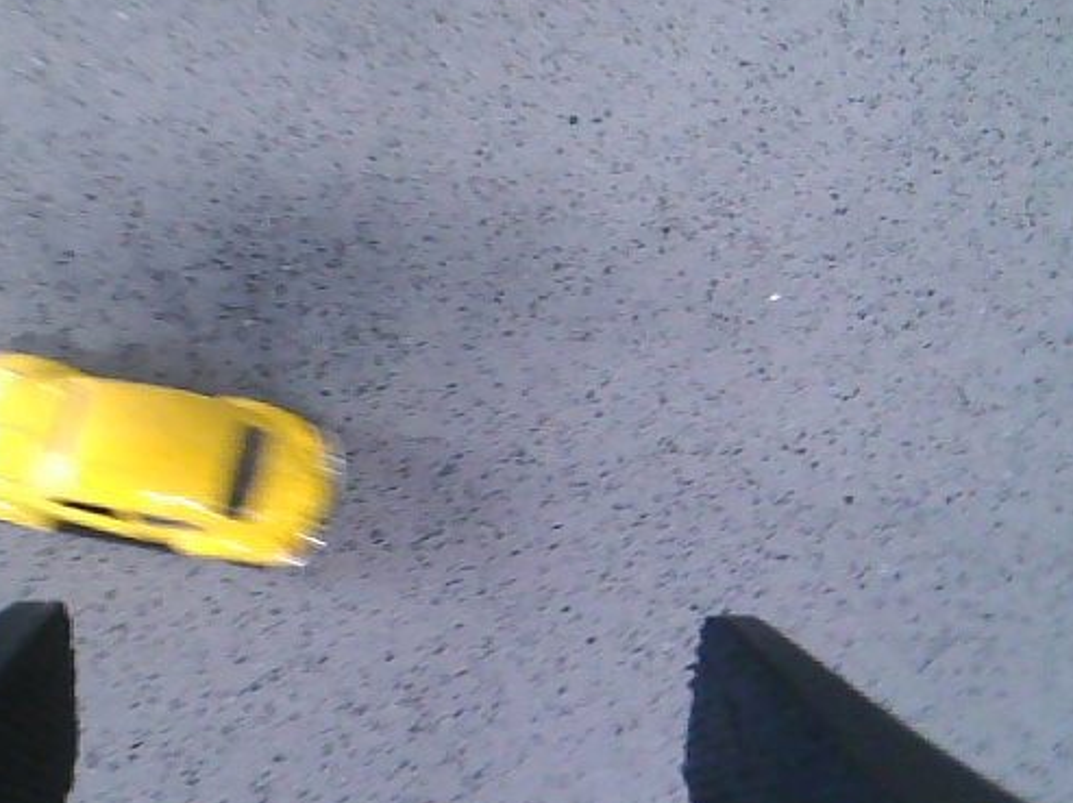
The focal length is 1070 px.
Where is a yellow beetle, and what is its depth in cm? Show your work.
Location: (42, 442)
Edge pixels: (117, 537), (148, 385)
Span in pixels = sqrt((148 - 117)^2 + (537 - 385)^2) = 155 px
Physical span: about 4.2 cm
Depth = focal length * physical span / span in pixels = 1070 * 4.2 / 155 = 29.0 cm
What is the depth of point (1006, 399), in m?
0.335
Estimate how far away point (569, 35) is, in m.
0.358
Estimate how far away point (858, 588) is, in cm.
31.9
